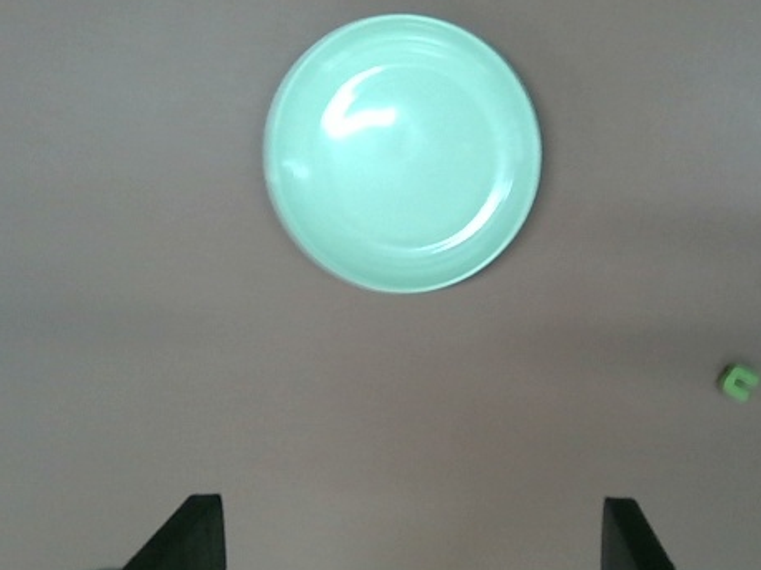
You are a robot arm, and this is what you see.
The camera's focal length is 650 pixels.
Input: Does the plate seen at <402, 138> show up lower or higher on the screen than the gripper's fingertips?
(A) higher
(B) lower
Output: (A)
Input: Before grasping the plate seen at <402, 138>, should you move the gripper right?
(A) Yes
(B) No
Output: (B)
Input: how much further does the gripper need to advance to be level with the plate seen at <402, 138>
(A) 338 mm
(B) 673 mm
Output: (A)
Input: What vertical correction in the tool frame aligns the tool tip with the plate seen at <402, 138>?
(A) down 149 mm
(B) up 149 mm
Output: (B)
